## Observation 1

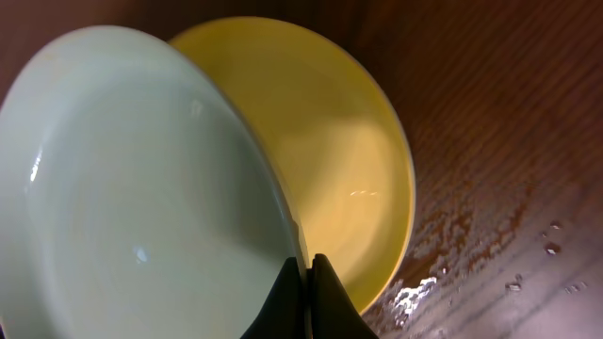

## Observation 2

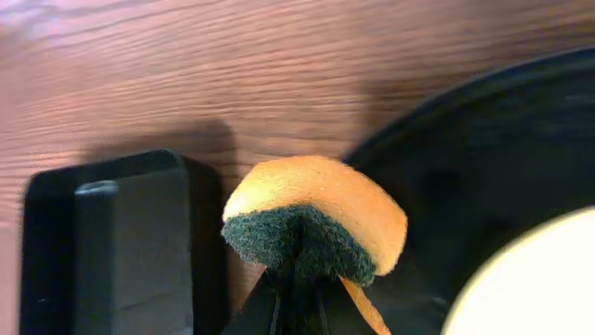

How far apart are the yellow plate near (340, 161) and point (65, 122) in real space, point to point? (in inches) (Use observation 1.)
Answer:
5.3 in
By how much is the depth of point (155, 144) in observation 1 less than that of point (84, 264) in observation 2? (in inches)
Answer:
5.8 in
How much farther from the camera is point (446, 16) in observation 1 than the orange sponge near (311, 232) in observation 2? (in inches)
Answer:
2.5 in
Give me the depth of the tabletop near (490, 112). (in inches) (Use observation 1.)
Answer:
5.8 in
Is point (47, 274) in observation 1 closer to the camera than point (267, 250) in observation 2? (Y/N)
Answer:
N
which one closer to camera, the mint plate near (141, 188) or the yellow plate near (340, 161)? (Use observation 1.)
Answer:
The mint plate
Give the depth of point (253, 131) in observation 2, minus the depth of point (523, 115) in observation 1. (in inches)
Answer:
2.7 in
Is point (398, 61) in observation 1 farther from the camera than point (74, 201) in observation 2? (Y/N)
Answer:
N
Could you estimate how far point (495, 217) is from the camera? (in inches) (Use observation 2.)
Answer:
5.7 in
